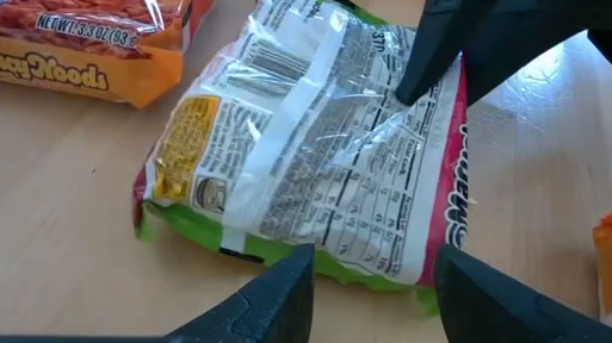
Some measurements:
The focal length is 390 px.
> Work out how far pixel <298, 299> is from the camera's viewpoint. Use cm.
Roughly 8.1 cm.
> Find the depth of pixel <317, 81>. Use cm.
Roughly 15.4 cm.
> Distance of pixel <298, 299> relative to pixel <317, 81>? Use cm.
Roughly 9.6 cm.
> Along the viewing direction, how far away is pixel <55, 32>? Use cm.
Roughly 16.1 cm.
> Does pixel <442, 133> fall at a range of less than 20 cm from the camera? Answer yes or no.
Yes.
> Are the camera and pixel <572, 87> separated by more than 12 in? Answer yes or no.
No.
